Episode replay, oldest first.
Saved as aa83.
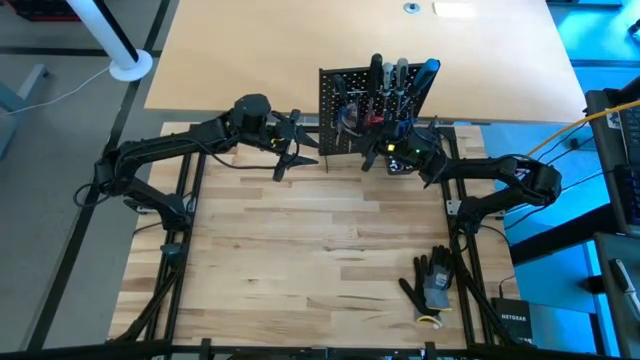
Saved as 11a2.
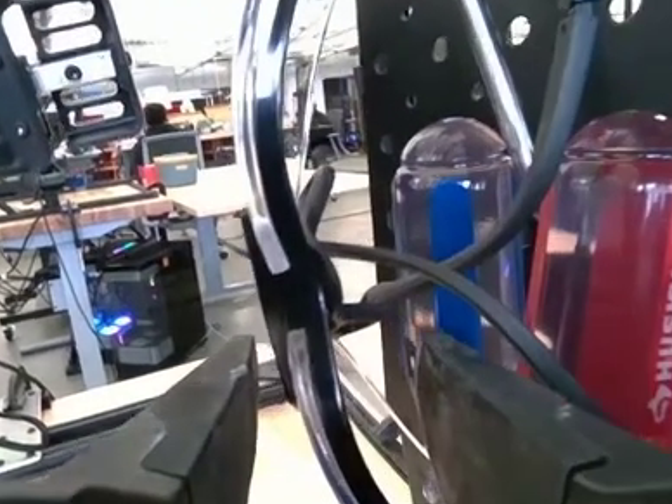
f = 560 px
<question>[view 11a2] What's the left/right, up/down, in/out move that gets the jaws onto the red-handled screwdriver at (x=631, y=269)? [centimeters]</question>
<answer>5.6 centimetres to the right, 1.7 centimetres up, 0.4 centimetres forward.</answer>
